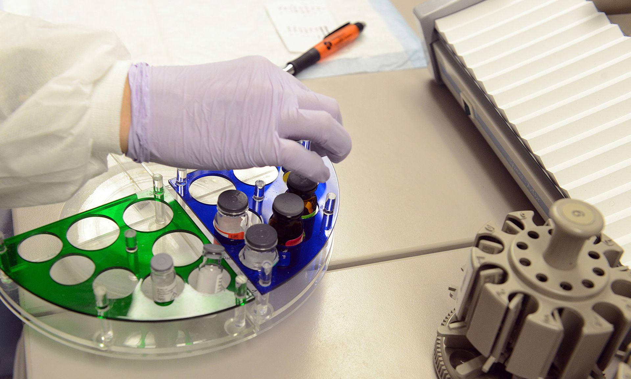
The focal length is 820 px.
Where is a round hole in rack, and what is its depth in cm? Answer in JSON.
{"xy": [93, 233], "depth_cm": 62.5}
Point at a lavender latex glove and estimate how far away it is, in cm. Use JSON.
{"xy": [233, 117], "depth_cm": 61.9}
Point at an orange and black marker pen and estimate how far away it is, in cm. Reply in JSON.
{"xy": [326, 47], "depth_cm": 86.7}
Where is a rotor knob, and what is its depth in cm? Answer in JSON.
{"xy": [571, 232], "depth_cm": 49.5}
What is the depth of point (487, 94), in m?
0.73
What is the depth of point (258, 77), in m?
0.62
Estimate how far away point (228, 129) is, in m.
0.62
